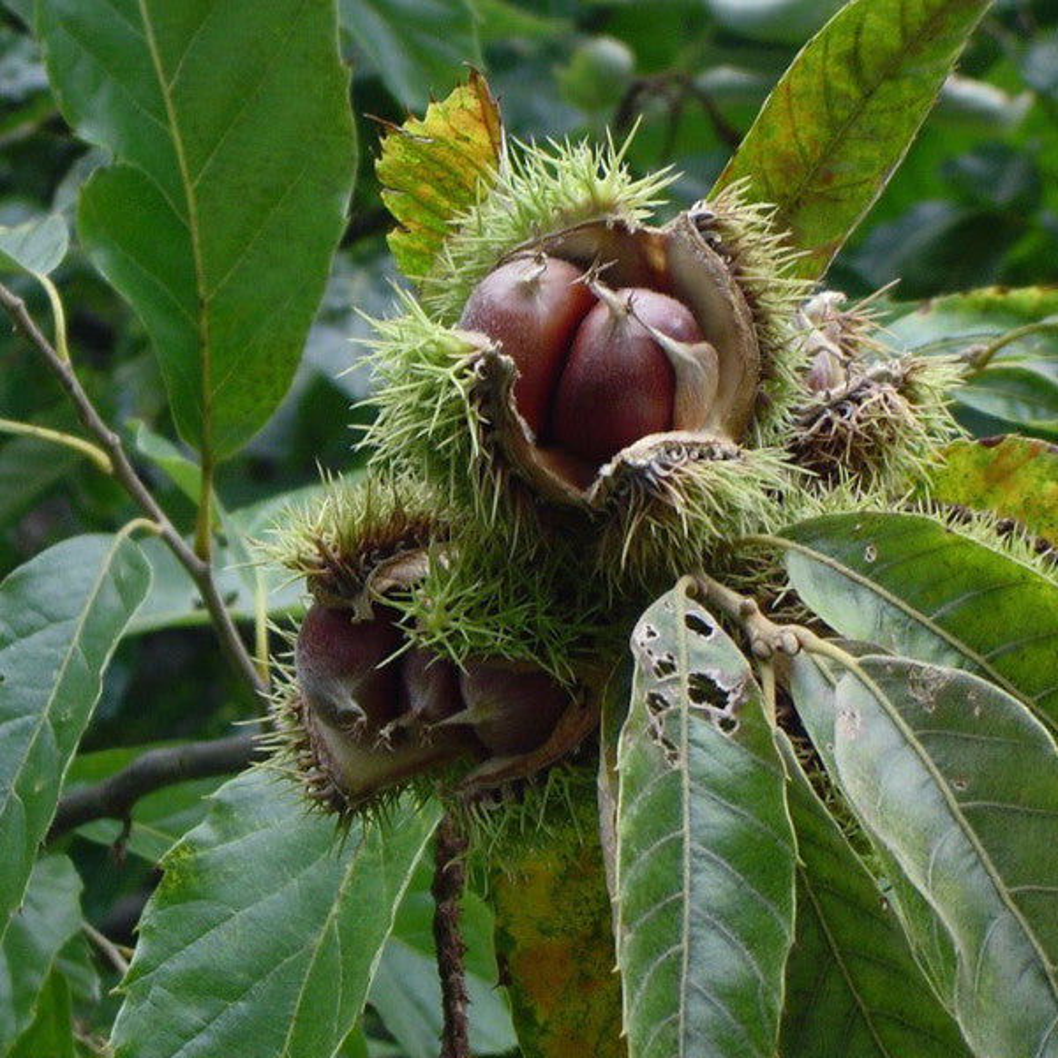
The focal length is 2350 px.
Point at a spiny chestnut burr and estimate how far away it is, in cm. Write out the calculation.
Position in the image: (589, 355)
Edge pixels: (475, 288), (699, 415)
Size in the image = √((699 - 475)² + (415 - 288)²) = 257 px
Real size ≈ 3.7 cm
Distance from the camera = focal length · real size / size in the image = 2350 · 3.7 / 257 = 33.8 cm
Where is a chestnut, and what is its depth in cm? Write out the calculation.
Position in the image: (531, 323)
Edge pixels: (528, 256), (535, 434)
Size in the image = √((535 - 528)² + (434 - 256)²) = 178 px
Real size ≈ 2.5 cm
Distance from the camera = focal length · real size / size in the image = 2350 · 2.5 / 178 = 33.0 cm
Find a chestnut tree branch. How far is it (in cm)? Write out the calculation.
Position in the image: (152, 780)
Edge pixels: (52, 820), (258, 739)
Size in the image = √((258 - 52)² + (820 - 739)²) = 221 px
Real size ≈ 4.1 cm
Distance from the camera = focal length · real size / size in the image = 2350 · 4.1 / 221 = 43.6 cm
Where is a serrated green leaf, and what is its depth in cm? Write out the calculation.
Position in the image: (700, 845)
Edge pixels: (679, 588), (707, 1053)
Size in the image = √((707 - 679)² + (1053 - 588)²) = 466 px
Real size ≈ 5.9 cm
Distance from the camera = focal length · real size / size in the image = 2350 · 5.9 / 466 = 29.8 cm
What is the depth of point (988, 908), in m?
0.30
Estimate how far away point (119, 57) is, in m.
0.40
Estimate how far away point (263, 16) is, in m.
0.40
